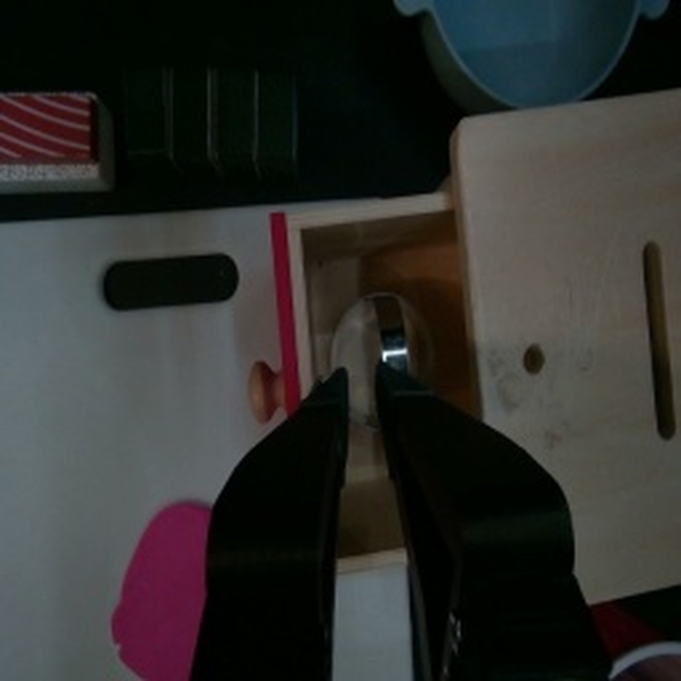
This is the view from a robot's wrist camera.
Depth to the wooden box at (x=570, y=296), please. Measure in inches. 6.6 in
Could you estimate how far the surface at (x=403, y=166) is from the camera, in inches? 10.6 in
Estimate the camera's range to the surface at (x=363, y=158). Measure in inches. 10.5 in
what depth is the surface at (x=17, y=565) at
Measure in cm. 24.4 cm
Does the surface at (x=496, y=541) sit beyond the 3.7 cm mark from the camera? Yep
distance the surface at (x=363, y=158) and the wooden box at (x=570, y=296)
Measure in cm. 14.6 cm
